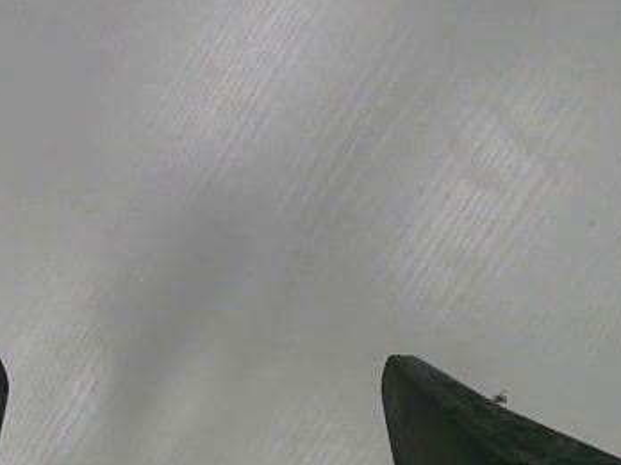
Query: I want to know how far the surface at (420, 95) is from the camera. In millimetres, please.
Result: 295
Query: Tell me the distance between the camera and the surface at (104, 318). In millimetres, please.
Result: 267
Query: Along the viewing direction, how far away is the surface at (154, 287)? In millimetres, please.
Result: 271
